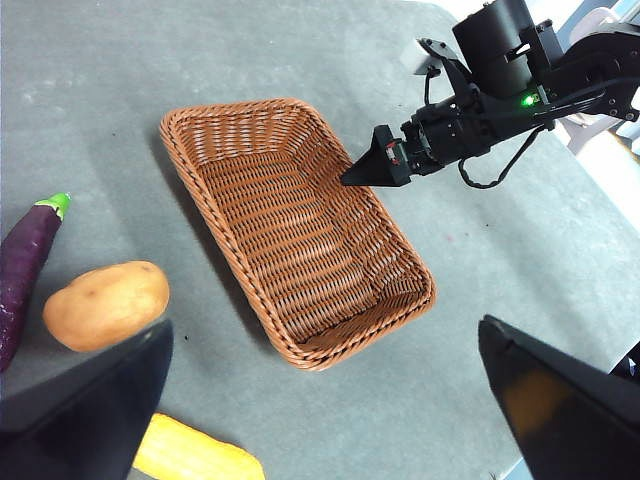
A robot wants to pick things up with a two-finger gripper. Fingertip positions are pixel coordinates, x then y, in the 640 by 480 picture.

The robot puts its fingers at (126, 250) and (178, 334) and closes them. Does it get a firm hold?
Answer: Yes

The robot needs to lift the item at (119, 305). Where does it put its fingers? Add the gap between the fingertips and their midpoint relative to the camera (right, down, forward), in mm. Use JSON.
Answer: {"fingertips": [[92, 267], [133, 351]], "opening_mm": 80, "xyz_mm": [-173, 54, 366]}

